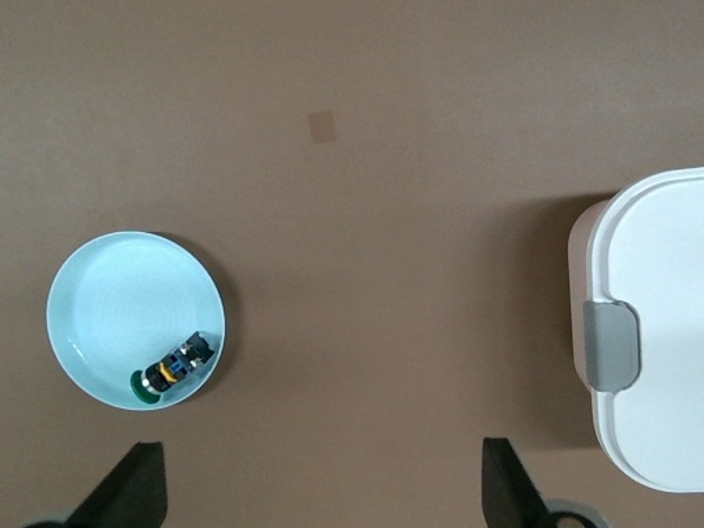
[request] Now find how far pixel [606, 78] is from pixel [78, 463]. I need it in mm.
[reply] approximately 673 millimeters
[request] Now find how far pixel [81, 46] is from pixel [567, 352]. I need it in mm.
[reply] approximately 573 millimeters
[request] Now find how far pixel [271, 495] is from pixel [545, 181]. I need it in mm.
[reply] approximately 431 millimeters
